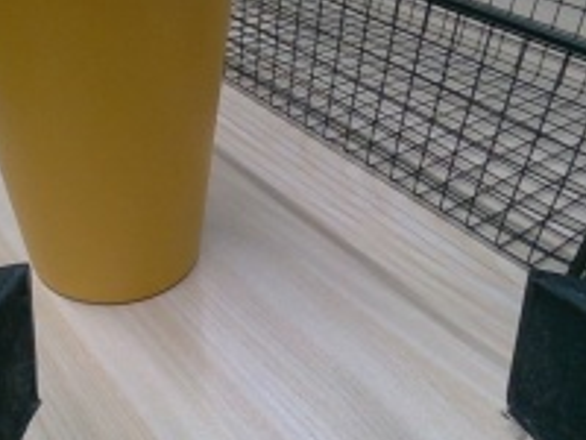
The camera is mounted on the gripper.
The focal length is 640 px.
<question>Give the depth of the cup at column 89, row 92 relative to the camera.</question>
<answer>The cup at column 89, row 92 sits about 150 millimeters away.</answer>
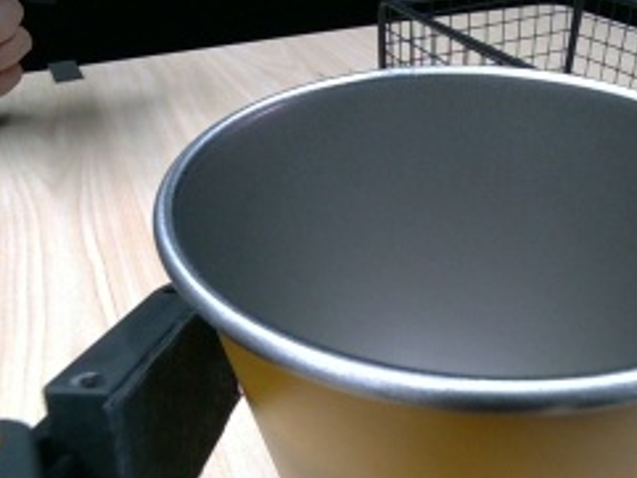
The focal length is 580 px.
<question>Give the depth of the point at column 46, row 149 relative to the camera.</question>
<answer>The point at column 46, row 149 sits about 373 millimeters away.</answer>
